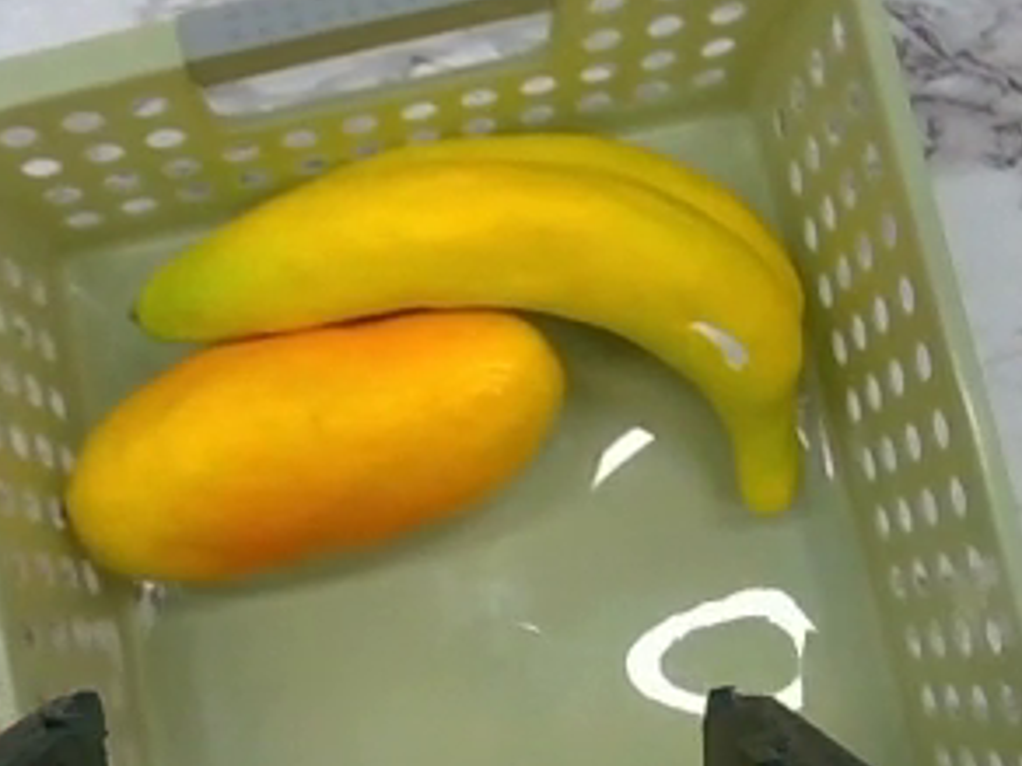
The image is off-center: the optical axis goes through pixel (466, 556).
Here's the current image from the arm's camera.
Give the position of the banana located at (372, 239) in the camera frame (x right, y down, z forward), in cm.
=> [-2.0, -6.9, 29.9]
